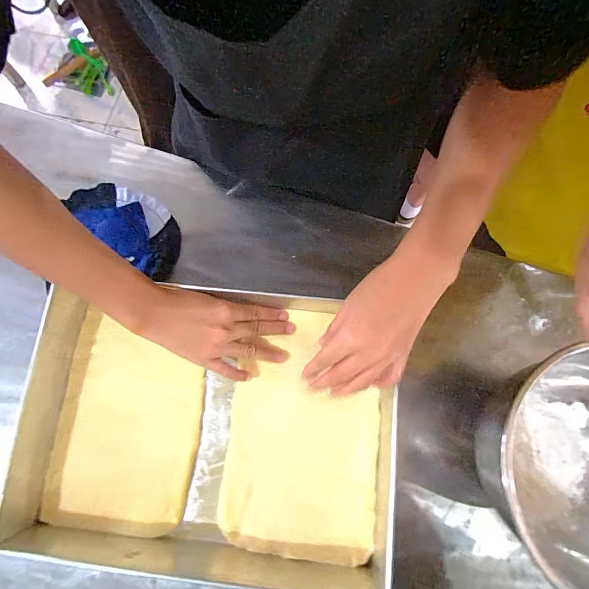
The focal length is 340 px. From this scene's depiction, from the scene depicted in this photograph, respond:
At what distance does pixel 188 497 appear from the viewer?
0.358 metres

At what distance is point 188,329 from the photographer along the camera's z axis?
1.089 ft

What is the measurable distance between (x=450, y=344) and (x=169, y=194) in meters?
0.407

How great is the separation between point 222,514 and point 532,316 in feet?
1.398

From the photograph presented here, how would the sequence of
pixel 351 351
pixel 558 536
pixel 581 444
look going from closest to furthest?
pixel 351 351 → pixel 558 536 → pixel 581 444

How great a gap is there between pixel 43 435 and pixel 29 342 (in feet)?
0.413

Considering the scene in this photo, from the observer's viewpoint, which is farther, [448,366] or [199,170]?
[199,170]

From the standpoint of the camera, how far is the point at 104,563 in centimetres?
33.1

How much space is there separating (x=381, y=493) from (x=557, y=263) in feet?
1.148

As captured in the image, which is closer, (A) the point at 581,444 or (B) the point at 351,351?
(B) the point at 351,351

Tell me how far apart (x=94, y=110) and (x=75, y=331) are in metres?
1.600

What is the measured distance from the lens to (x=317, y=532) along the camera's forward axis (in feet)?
1.115

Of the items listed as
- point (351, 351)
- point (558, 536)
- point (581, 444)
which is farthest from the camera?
point (581, 444)

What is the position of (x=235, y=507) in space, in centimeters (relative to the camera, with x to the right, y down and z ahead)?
(-6.1, 22.2, 35.0)

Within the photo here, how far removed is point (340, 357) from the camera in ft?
0.944

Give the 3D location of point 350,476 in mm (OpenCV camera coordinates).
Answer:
(59, 191, 354)

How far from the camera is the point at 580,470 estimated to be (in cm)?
37.6

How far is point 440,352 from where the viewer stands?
412mm

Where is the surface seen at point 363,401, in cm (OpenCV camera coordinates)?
(7.5, 11.7, 37.2)

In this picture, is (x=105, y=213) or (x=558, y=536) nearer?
(x=558, y=536)

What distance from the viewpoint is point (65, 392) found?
38.3 cm

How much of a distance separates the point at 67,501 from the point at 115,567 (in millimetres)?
86

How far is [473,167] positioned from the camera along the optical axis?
25.7cm
